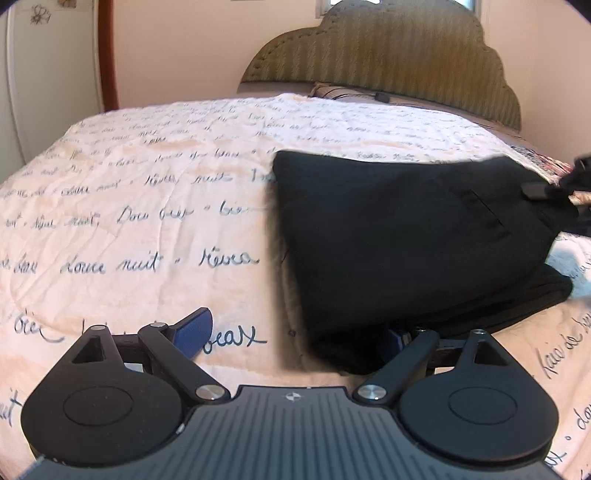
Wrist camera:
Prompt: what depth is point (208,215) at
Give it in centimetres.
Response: About 22.9 centimetres from the camera.

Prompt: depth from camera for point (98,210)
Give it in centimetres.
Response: It's about 22.6 centimetres away.

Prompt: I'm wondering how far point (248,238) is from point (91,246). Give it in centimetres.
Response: About 13.6 centimetres.

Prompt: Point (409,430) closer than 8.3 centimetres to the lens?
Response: yes

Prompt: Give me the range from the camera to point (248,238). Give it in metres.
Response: Roughly 0.207 metres from the viewpoint.

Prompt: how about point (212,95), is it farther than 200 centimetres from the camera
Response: no

